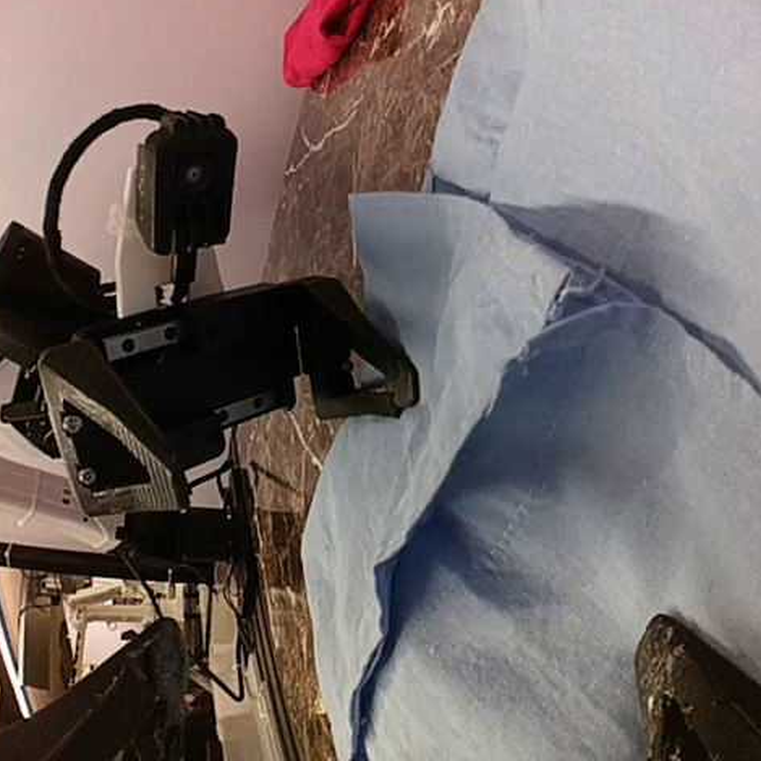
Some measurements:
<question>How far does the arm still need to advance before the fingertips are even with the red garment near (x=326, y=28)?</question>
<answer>approx. 40.1 cm</answer>
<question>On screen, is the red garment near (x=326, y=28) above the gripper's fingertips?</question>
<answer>yes</answer>
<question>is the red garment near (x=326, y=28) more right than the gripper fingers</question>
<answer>no</answer>
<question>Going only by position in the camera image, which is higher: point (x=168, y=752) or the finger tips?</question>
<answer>the finger tips</answer>
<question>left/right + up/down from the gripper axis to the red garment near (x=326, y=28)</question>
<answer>left 7.0 cm, up 17.2 cm</answer>
